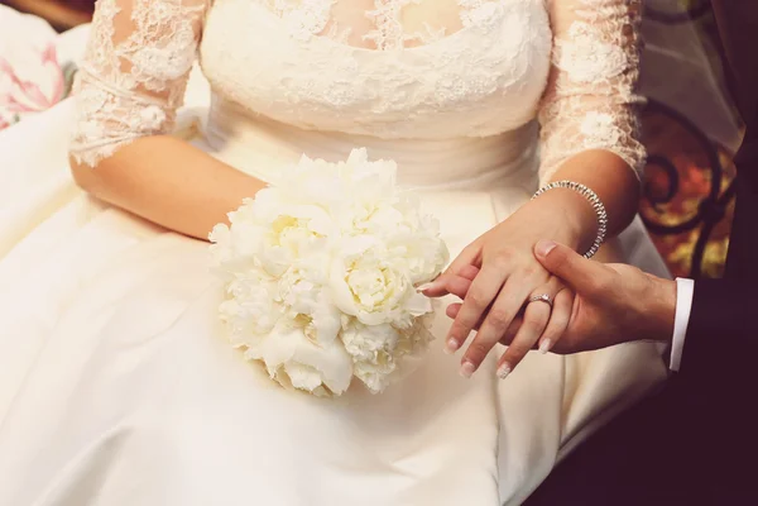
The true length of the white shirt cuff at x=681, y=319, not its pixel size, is eight centimetres.
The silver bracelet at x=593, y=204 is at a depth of one hundred sixteen centimetres.
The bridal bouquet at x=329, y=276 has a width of nineteen centimetres.
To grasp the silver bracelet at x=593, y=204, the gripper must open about six centimetres.
